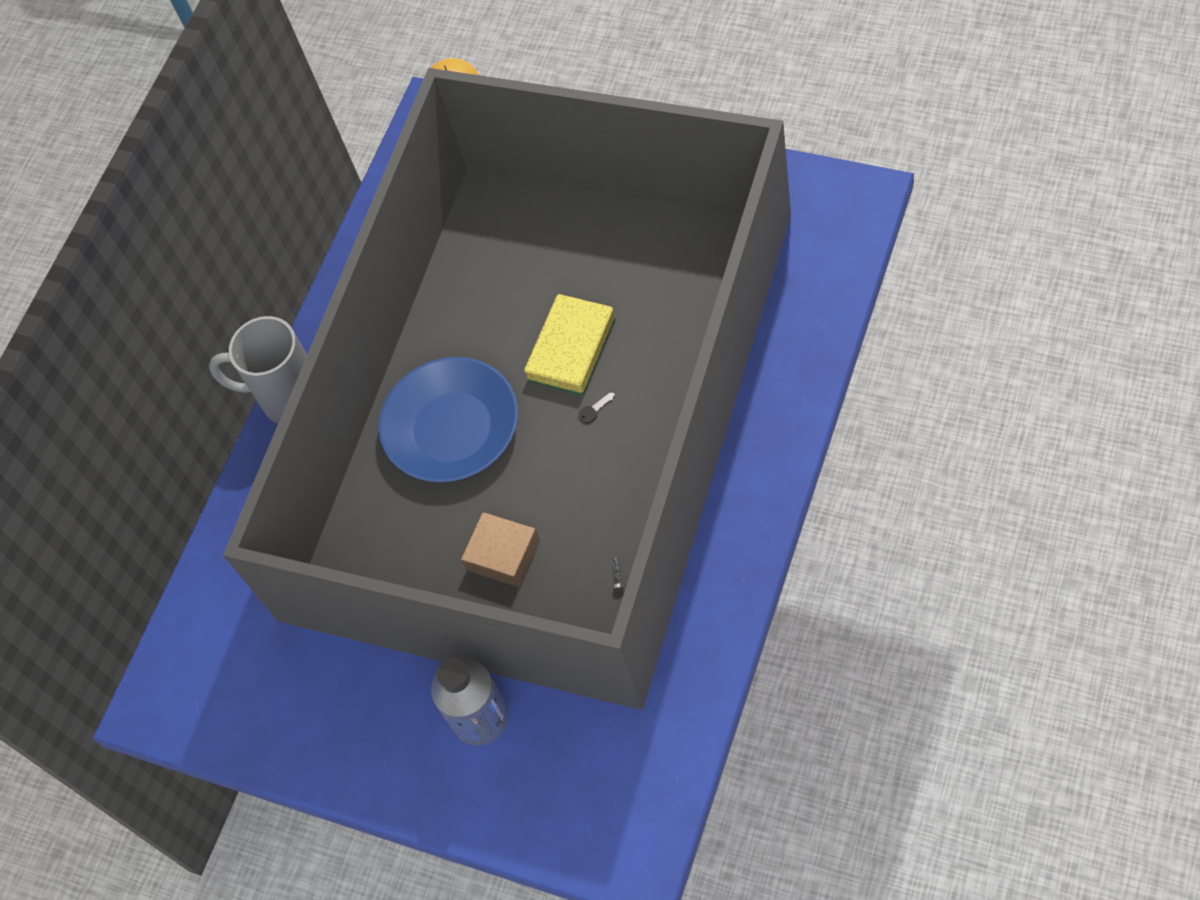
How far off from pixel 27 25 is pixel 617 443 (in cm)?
197.9

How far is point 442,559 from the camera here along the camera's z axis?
5.959 feet

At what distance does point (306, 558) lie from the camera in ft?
5.991

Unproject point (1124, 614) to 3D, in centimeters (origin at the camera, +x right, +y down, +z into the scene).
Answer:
(73.9, 23.2, 245.0)

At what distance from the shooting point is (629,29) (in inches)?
120.94

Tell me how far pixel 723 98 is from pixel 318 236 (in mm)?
917

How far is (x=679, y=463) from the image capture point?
5.413 feet

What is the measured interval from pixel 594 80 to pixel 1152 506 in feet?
3.941

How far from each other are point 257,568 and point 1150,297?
158.6 cm

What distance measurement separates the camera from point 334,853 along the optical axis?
2.456m

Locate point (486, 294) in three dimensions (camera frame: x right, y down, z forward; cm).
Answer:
(-12.8, -17.5, 196.2)

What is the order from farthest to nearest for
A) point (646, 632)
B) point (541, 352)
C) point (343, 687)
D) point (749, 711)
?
point (749, 711) > point (541, 352) > point (343, 687) > point (646, 632)

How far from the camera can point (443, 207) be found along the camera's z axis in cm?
200.1

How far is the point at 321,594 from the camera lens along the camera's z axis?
5.524 feet

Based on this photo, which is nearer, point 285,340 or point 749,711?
point 285,340

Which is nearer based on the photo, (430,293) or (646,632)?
(646,632)

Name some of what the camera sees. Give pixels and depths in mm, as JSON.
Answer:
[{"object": "mug", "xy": [263, 355], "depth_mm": 1910}, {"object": "plate", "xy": [448, 419], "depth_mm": 1889}]

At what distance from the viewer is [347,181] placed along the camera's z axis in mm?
2386
